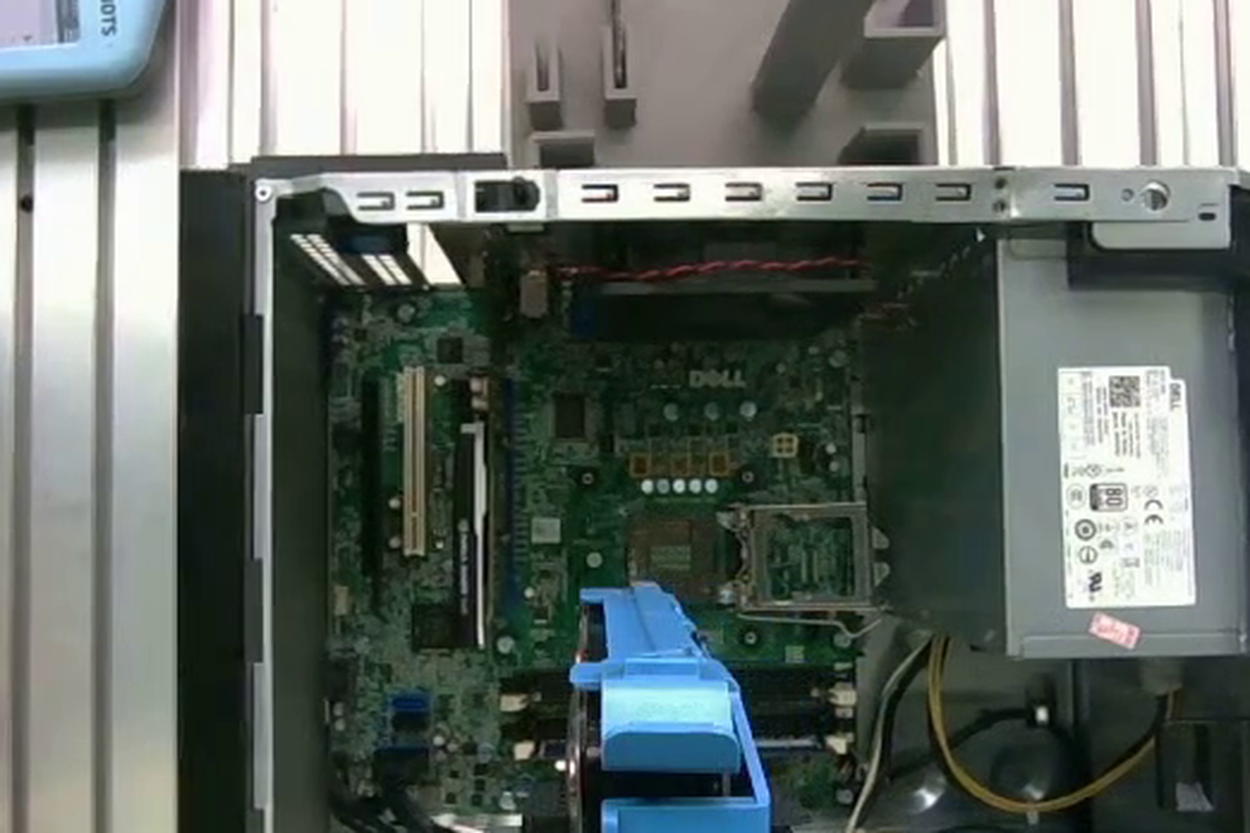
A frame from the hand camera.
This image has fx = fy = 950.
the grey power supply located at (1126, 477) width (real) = 6.0 in
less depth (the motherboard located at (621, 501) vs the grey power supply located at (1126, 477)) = the grey power supply
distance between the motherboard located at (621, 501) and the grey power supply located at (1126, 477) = 8.3 in
